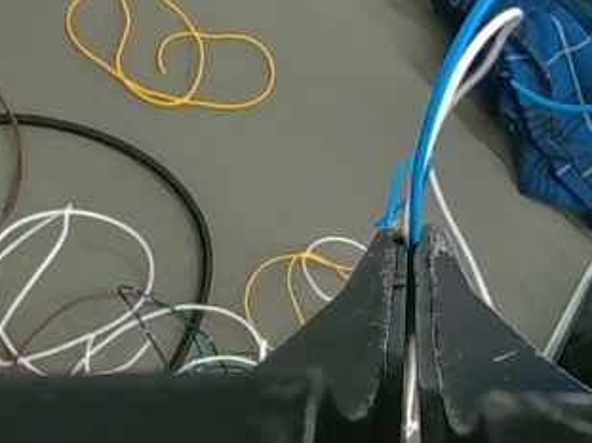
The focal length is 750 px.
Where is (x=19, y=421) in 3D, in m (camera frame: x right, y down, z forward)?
(-0.012, 0.009, 0.036)

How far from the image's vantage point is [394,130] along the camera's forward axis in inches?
25.18

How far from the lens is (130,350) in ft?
1.56

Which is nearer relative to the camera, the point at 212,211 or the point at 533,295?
the point at 212,211

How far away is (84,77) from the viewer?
1.758ft

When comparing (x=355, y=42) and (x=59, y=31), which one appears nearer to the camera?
(x=59, y=31)

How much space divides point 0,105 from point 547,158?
453 millimetres

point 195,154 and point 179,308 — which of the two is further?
point 195,154

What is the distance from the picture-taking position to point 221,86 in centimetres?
58.1

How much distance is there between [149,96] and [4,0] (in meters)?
0.12

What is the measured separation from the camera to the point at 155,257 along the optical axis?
50.4cm

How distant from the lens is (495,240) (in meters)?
0.64

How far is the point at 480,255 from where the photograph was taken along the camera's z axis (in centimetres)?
62.2

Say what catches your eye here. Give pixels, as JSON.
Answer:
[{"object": "white cable", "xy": [488, 40]}]

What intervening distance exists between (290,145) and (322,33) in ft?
0.42

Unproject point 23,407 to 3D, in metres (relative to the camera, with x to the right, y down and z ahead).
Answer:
(-0.012, 0.008, 0.037)

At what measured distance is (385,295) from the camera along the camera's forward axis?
0.11 meters

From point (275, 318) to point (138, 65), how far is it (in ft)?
0.69
